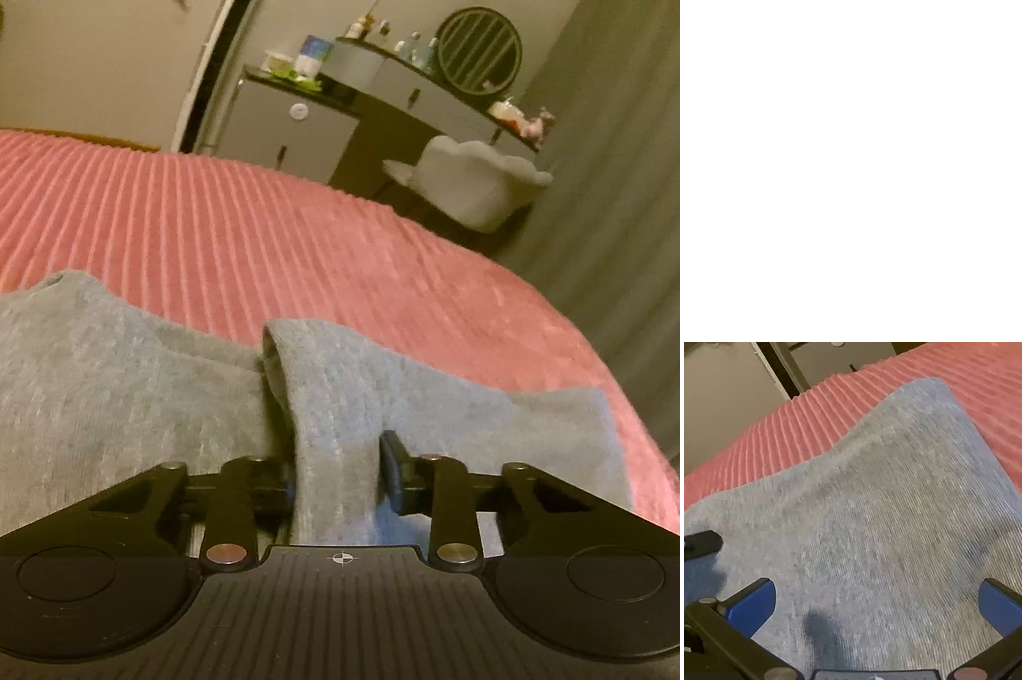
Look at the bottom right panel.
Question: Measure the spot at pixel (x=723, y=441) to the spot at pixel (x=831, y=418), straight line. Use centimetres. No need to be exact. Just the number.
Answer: 174

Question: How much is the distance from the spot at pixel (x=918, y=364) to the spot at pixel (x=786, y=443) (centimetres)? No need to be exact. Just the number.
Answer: 19

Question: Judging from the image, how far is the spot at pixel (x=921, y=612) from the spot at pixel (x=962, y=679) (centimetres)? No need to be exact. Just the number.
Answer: 8

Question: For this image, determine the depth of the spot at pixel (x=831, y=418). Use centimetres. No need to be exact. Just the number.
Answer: 36

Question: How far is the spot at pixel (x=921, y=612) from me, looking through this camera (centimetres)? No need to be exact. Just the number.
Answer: 13

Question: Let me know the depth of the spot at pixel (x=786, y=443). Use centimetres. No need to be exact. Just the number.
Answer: 36

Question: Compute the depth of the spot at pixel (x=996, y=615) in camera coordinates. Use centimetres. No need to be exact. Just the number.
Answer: 10

